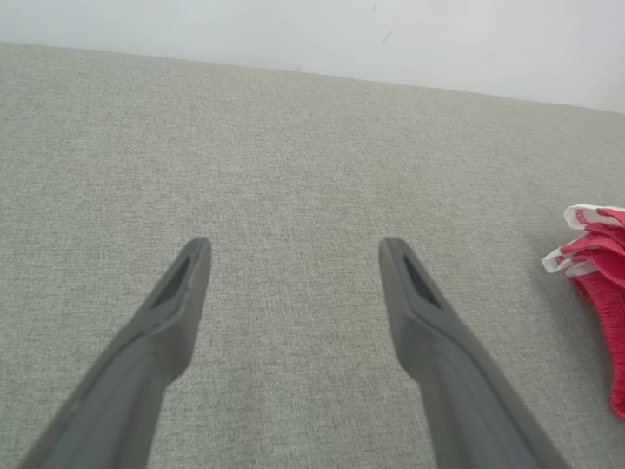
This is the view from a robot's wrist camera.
Quick one: depth of the spot at pixel 137,137?
Answer: Around 11.1 inches.
between the spot at pixel 283,14 and the spot at pixel 171,327 which is further from camera
Answer: The spot at pixel 283,14 lies farther out.
Which is nearer to us in this shot, the spot at pixel 299,14 or the spot at pixel 599,231?
Answer: The closer one is the spot at pixel 599,231.
